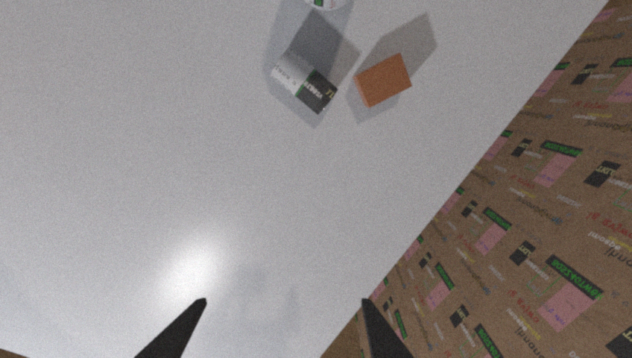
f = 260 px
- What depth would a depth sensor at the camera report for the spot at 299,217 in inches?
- 13.1 inches
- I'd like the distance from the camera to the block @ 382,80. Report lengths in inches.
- 9.8 inches
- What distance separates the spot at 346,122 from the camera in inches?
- 11.5 inches
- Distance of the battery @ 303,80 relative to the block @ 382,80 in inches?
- 3.0 inches
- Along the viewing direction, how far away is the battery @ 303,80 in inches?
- 9.6 inches
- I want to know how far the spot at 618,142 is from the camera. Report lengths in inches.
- 17.5 inches
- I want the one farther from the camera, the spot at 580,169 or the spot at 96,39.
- the spot at 580,169
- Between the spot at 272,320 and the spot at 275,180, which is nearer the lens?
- the spot at 275,180
